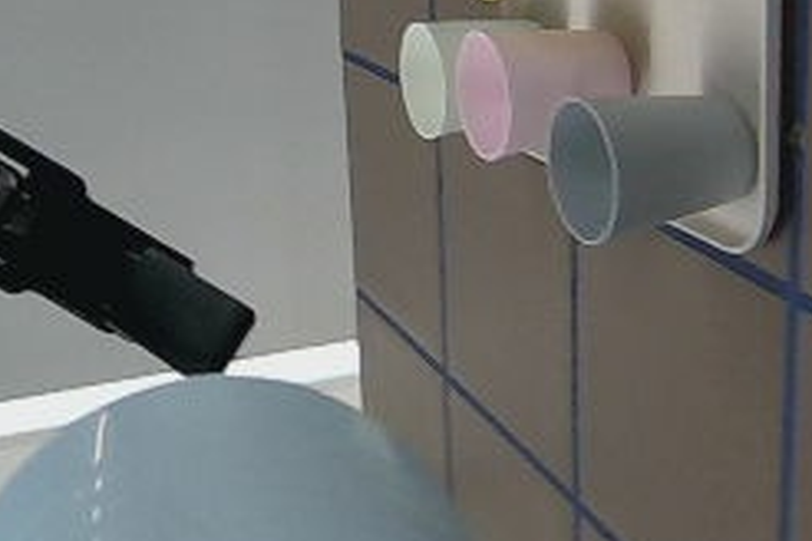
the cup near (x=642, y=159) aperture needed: 6.4 cm
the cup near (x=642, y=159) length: 10.5 cm
